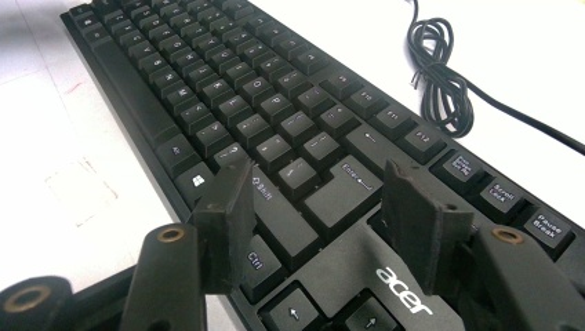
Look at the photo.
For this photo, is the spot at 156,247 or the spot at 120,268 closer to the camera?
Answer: the spot at 156,247
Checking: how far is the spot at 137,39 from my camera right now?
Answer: ~8.3 in
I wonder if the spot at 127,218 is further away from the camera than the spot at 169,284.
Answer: yes
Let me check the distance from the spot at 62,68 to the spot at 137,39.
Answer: ~2.7 in
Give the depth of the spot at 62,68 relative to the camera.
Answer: ~8.9 in
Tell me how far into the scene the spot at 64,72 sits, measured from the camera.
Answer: ~8.8 in
